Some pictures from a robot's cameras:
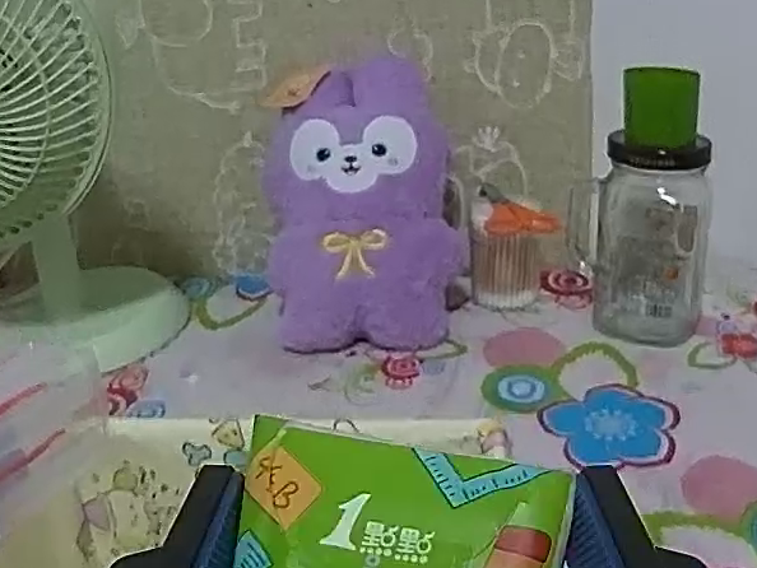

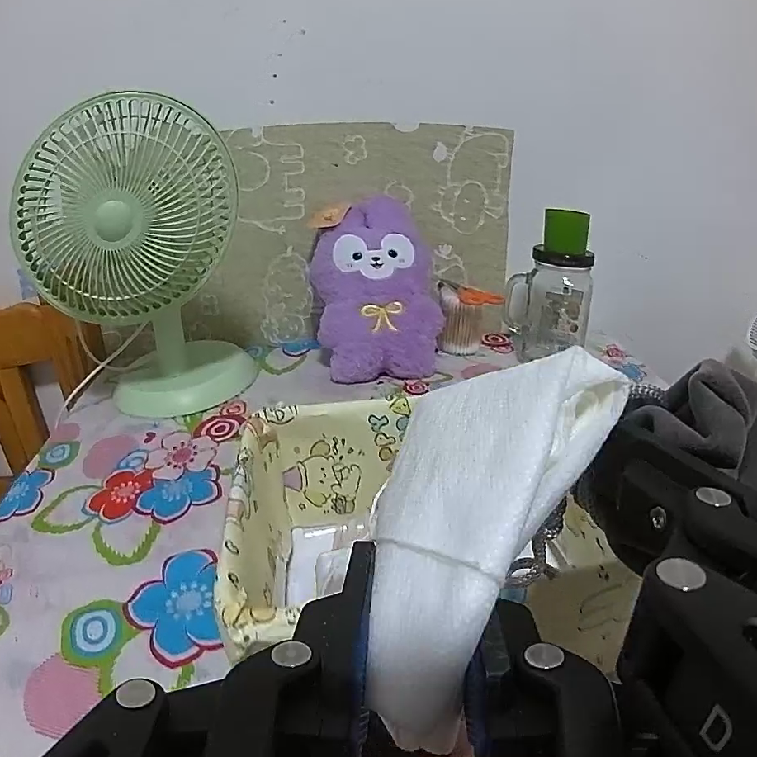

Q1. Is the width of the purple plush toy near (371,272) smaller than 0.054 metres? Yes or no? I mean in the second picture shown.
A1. no

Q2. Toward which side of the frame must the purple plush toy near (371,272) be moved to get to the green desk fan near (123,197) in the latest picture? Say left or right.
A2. left

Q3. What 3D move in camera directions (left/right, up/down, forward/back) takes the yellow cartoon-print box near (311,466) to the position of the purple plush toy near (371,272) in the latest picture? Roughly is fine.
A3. right: 0.02 metres; up: 0.19 metres; forward: 0.22 metres

